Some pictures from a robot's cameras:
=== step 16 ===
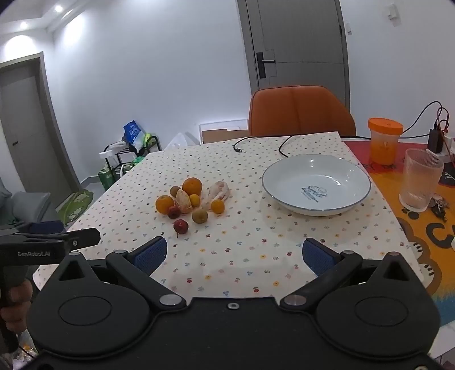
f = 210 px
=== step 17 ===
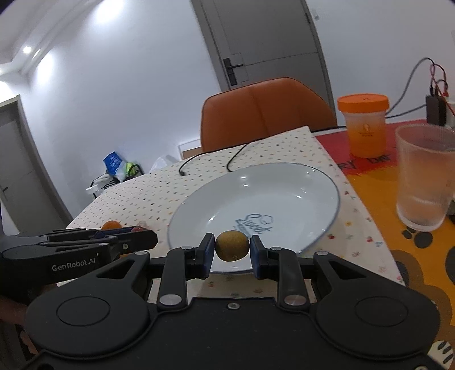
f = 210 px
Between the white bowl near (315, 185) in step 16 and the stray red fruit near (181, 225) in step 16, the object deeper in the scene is the white bowl.
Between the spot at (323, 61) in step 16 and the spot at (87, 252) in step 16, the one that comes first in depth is the spot at (87, 252) in step 16.
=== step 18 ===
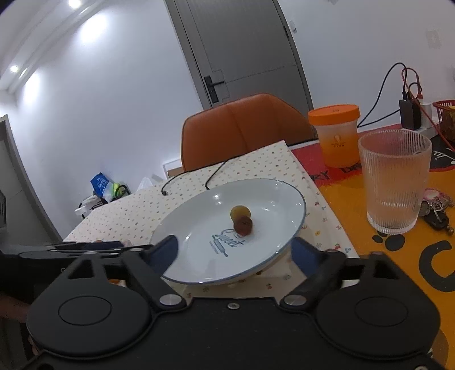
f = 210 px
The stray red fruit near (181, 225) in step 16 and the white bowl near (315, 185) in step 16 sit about 0.27m from each other.
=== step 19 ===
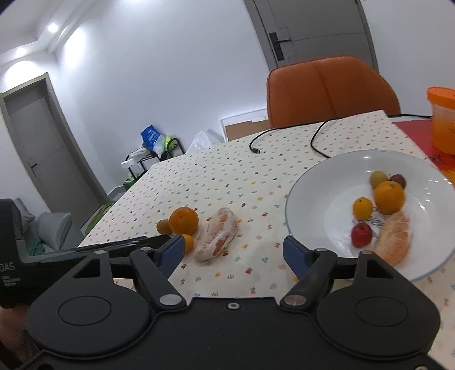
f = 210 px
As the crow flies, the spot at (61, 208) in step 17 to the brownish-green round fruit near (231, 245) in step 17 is 3.00m.
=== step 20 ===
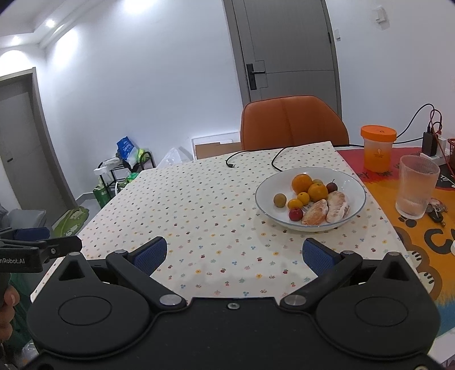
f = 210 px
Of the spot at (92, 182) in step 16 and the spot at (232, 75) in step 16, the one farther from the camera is the spot at (92, 182) in step 16.
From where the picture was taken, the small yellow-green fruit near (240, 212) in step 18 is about 0.28m away.
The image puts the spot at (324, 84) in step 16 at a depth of 1.57m.
